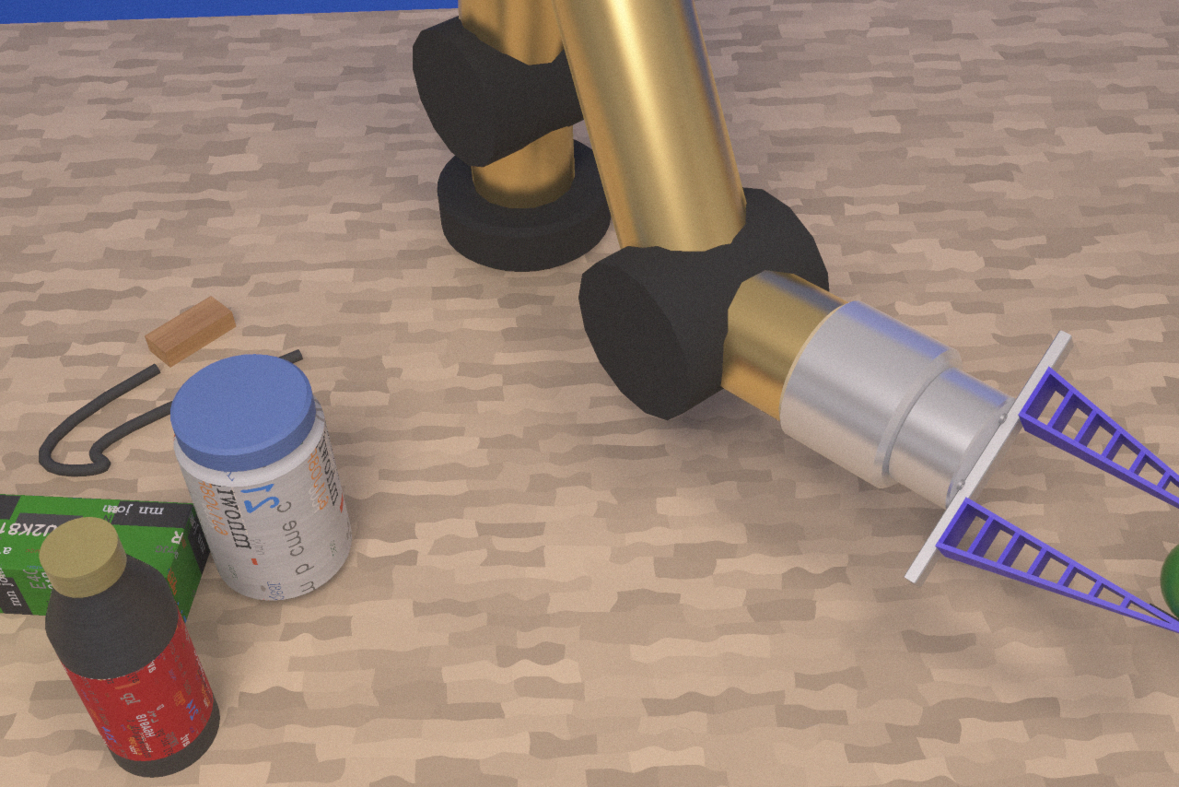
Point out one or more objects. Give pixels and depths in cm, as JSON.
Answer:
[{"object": "bottle", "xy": [126, 651], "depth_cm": 54.6}]

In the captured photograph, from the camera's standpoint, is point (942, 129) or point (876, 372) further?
point (942, 129)

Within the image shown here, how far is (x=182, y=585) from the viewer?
0.663m

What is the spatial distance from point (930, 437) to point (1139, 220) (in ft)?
1.251

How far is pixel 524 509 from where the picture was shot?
2.347 feet

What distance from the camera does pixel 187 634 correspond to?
0.588 metres

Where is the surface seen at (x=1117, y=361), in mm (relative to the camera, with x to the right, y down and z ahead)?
(305, -18, 782)

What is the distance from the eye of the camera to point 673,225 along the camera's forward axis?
2.069 feet

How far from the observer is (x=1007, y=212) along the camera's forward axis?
0.879 metres

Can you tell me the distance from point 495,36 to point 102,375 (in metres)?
0.302

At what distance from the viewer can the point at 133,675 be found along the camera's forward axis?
55.6cm

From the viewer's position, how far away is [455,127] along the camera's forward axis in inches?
31.48

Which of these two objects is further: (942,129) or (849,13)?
(849,13)

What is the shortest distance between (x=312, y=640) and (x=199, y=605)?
63 mm

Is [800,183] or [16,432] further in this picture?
[800,183]

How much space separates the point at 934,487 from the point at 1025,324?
0.854 ft

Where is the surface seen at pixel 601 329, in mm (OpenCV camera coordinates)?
(6, -32, 669)

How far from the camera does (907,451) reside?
585mm
